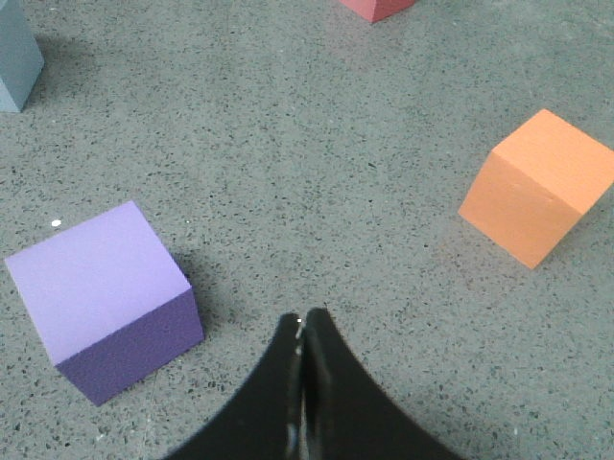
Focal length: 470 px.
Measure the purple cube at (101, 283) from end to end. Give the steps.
Actual size ≈ 8.2 cm
Edge pixels: (75, 226), (145, 375)
Size in pixels = √((145 − 75)² + (375 − 226)²) = 165 px
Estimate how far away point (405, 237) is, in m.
0.311
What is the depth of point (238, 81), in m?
0.388
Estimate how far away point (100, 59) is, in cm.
39.0
